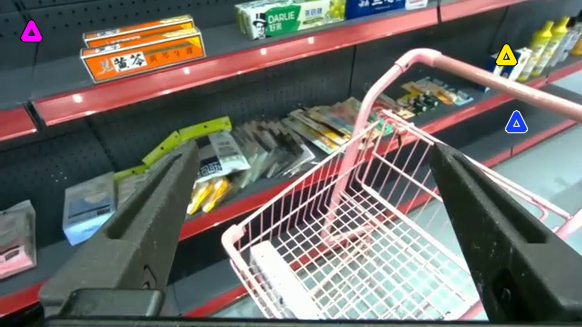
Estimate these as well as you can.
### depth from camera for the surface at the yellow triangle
Approx. 115.4 cm.

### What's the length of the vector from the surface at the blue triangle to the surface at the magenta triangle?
Approx. 210.9 cm.

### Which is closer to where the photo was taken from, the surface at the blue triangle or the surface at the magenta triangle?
The surface at the magenta triangle.

